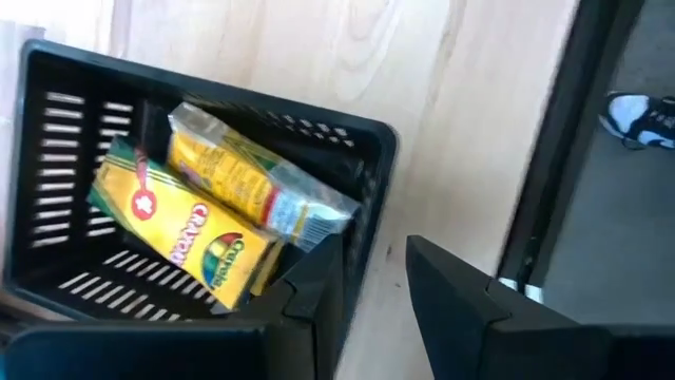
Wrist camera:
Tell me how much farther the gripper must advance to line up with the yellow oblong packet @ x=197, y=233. About 4.0 cm.
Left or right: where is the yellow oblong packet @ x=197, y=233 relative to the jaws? Left!
